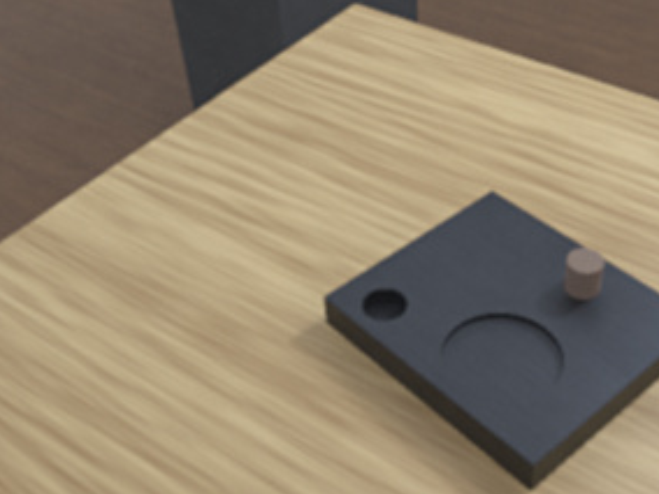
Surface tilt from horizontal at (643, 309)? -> 0°
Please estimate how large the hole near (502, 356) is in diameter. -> 0.05 metres
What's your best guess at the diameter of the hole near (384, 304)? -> 0.02 metres
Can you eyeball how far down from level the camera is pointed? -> 41°
